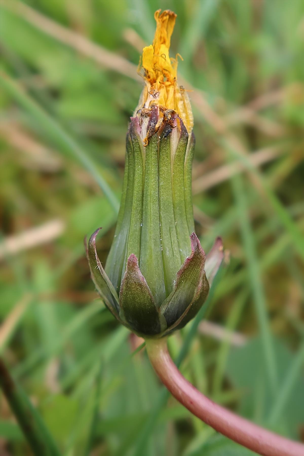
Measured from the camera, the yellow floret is six centimetres away.
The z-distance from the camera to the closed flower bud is six centimetres.
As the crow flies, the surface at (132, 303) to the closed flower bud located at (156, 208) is one centimetre.
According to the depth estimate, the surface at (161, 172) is six centimetres from the camera.
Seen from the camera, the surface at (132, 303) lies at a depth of five centimetres.
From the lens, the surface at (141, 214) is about six centimetres away.
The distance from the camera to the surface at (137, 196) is six centimetres.
